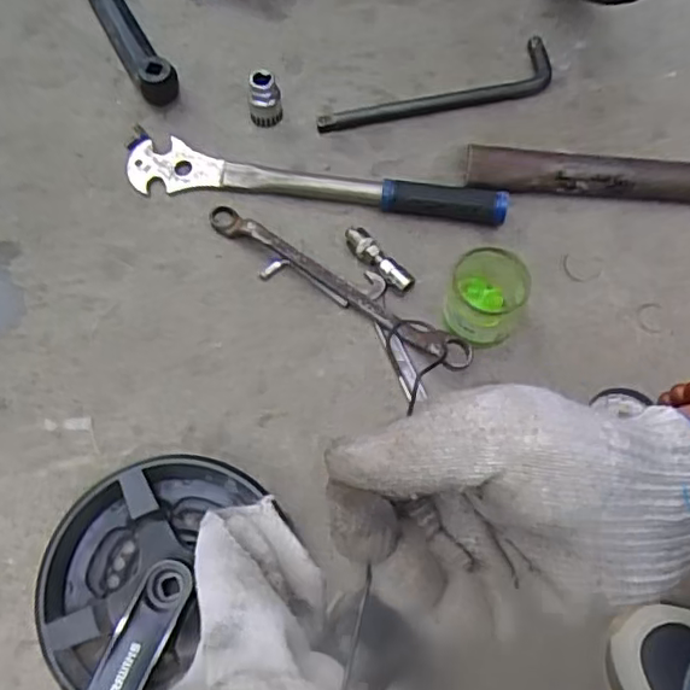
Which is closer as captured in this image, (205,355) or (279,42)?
(205,355)

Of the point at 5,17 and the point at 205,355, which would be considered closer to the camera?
the point at 205,355

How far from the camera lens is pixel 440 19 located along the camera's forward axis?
0.772 m

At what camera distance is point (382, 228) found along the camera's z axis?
0.659 metres

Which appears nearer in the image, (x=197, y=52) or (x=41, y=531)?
(x=41, y=531)

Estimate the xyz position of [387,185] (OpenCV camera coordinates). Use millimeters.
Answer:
(39, -144, 650)

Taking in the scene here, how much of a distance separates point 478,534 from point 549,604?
3.7 centimetres

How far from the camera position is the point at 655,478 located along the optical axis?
0.838 ft

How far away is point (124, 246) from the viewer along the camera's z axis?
0.648 m

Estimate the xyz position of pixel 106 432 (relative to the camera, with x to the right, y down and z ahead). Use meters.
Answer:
(-0.191, 0.070, 0.579)

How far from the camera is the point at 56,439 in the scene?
0.577 meters

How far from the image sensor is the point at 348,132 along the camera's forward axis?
2.290 ft

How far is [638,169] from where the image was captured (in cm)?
65.1

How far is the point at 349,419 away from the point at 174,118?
1.143 ft

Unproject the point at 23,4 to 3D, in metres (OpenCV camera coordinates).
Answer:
(-0.346, -0.367, 0.775)

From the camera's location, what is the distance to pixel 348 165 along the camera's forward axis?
26.75 inches

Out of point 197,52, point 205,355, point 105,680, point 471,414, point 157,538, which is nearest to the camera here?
point 471,414

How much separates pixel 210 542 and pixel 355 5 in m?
0.667

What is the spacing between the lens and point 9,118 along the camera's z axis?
69.5cm

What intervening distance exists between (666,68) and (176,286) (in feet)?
1.761

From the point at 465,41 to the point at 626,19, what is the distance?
161 millimetres

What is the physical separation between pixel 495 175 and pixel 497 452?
1.516 feet

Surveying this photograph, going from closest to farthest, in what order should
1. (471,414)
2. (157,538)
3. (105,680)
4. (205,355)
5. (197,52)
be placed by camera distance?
1. (471,414)
2. (105,680)
3. (157,538)
4. (205,355)
5. (197,52)
